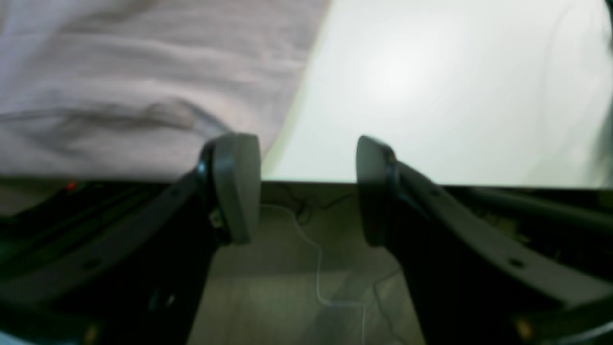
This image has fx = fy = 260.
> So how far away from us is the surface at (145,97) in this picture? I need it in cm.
15.7 cm, roughly.
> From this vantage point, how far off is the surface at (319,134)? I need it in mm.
I'd say 185 mm.
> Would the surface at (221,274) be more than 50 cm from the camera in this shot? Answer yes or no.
yes
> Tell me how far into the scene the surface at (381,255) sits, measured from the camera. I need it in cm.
It's roughly 112.2 cm from the lens.
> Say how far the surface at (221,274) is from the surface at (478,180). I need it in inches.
37.5 in
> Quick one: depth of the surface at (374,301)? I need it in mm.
I'd estimate 1148 mm.
